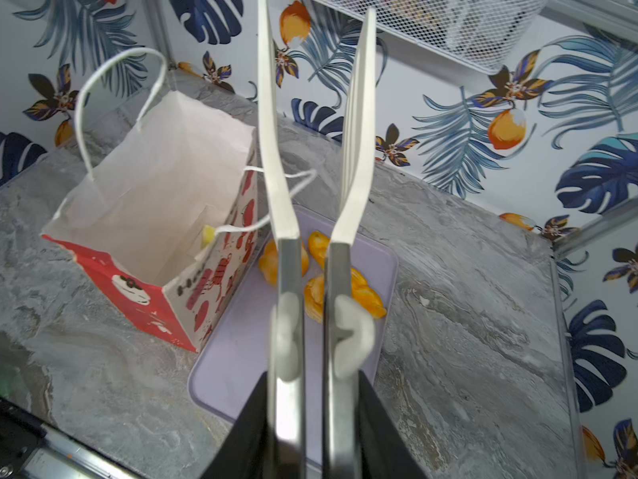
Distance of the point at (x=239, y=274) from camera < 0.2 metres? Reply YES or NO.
NO
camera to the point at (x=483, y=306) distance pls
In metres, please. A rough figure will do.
0.58
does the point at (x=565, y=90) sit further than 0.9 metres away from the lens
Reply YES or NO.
NO
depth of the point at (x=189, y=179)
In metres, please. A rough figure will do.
0.41
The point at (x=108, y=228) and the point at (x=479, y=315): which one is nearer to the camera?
point at (x=108, y=228)
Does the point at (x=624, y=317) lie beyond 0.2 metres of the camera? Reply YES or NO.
YES
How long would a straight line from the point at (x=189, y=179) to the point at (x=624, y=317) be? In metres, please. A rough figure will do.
0.86
